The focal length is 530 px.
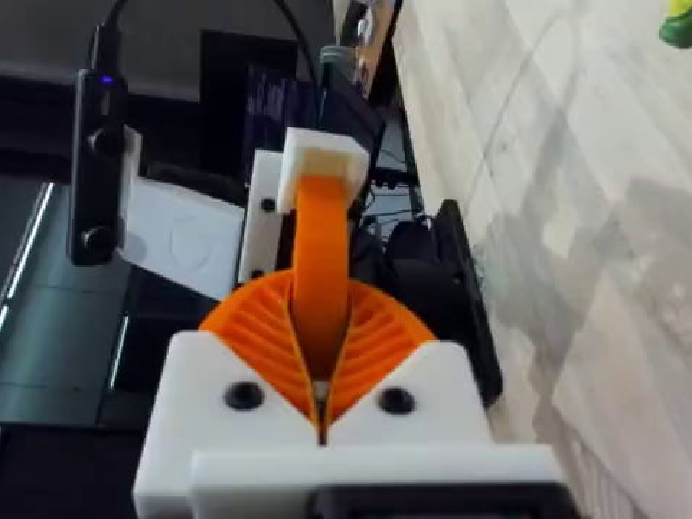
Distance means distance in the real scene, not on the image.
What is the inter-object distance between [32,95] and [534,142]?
3.474 meters

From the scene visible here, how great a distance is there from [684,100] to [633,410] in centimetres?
15.0

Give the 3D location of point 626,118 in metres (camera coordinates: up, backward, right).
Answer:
(0.076, -0.296, 0.151)

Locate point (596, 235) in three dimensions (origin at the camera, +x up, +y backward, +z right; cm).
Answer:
(1.4, -31.0, 14.1)

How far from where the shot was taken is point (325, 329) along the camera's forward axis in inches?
5.80

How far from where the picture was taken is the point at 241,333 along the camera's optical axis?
134mm

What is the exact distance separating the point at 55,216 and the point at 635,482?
3685 millimetres

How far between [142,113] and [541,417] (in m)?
3.198

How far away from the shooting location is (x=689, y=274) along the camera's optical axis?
0.245 meters

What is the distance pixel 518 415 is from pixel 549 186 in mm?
156

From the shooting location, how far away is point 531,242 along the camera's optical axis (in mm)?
376

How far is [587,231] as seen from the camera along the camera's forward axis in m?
0.317

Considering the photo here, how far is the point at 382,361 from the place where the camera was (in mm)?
132

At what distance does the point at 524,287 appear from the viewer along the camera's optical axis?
0.378 meters

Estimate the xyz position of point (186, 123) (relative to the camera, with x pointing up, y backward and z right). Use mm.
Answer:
(825, -3113, -964)

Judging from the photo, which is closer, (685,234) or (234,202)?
(685,234)

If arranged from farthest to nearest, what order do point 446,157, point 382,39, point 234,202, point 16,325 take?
point 16,325, point 382,39, point 446,157, point 234,202

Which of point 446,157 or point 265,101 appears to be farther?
point 265,101

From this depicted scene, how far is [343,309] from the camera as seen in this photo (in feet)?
0.485

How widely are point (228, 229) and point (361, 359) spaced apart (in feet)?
0.642

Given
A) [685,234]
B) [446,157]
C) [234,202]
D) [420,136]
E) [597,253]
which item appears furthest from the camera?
[420,136]

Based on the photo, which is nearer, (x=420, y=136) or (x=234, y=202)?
(x=234, y=202)

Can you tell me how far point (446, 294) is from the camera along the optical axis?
436 mm
